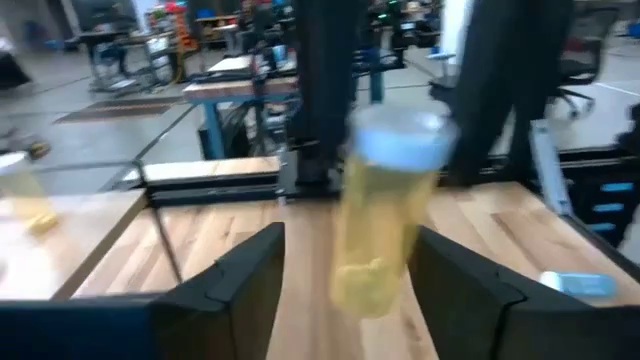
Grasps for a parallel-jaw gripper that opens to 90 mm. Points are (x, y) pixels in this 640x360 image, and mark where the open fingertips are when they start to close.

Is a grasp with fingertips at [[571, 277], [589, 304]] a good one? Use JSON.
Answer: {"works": true}

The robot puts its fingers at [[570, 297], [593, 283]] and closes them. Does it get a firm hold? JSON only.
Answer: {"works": false, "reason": "finger_hits_object"}

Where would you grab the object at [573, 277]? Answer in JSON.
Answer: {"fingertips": [[572, 271], [601, 313]]}

